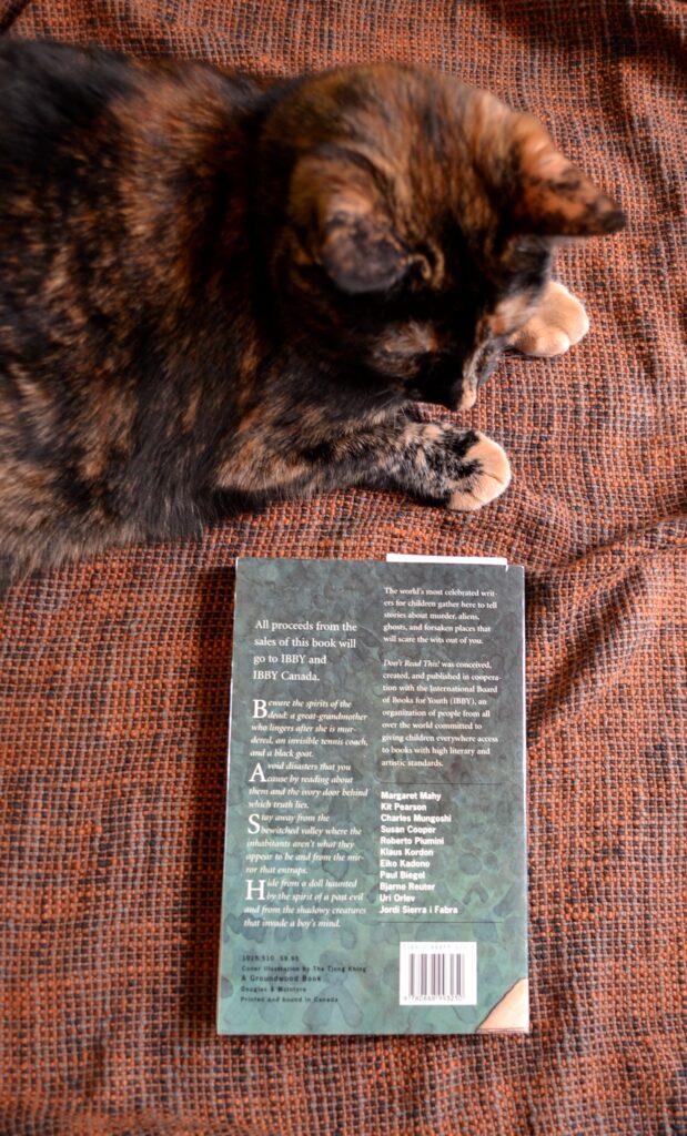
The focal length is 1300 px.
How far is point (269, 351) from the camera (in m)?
0.496
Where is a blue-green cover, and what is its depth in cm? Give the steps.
Location: (375, 801)
Endpoints: (369, 1033), (382, 563)
Size in pixels = sqrt((382 - 369)^2 + (1033 - 563)^2) = 470 px
Physical size: about 19.4 cm
Depth = focal length * physical size / size in pixels = 1300 * 19.4 / 470 = 53.7 cm
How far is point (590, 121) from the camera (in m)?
0.599
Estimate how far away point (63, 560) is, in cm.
54.9
